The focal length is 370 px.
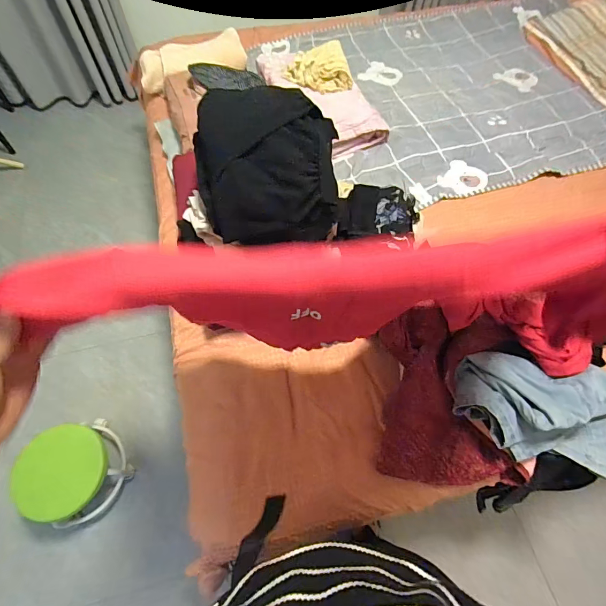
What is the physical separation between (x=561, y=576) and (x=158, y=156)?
183.1cm

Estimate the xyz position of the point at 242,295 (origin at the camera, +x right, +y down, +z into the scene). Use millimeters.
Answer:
(-115, -14, 701)

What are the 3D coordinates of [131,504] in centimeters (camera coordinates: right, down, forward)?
(-55.9, 65.7, 121.3)

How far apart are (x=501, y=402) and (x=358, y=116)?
937 millimetres

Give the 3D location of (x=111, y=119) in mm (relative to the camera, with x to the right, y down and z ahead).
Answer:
(-1043, -999, 2021)

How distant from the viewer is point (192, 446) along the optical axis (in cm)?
79.1

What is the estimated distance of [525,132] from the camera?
131.8 centimetres

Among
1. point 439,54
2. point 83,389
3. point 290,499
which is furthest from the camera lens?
point 439,54

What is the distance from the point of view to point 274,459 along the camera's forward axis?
2.565 feet

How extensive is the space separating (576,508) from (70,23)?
2905 mm

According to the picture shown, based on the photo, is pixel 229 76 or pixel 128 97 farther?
pixel 128 97

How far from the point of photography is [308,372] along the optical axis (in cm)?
87.7

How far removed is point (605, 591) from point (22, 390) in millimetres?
1621

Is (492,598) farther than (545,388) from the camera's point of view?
Yes

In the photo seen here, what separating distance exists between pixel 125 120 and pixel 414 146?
1.618 meters

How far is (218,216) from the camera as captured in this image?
2.350 ft

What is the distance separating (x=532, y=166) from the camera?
3.949 ft

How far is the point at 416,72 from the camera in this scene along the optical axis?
5.039 ft

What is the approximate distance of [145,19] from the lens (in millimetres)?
1847

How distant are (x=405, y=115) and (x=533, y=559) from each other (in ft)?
5.036

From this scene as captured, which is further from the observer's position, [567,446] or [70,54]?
[70,54]

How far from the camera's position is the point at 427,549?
4.027ft

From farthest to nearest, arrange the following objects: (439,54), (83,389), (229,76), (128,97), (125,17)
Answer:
(128,97), (125,17), (439,54), (83,389), (229,76)
